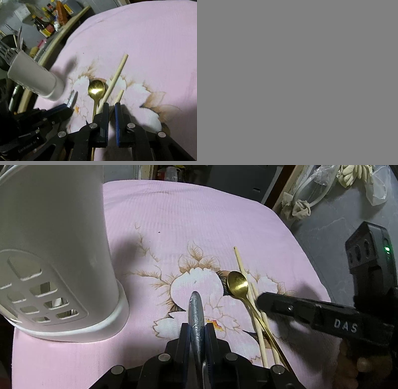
Does the gold spoon near (x=96, y=90) sit beyond the 0.055 m mark from the camera?
yes
Does the camera see point (x=60, y=93) at a greater distance than the holder near (x=35, y=81)?
yes
Could you estimate how far point (x=143, y=121) is from the camera?
Estimated at 0.092 m.
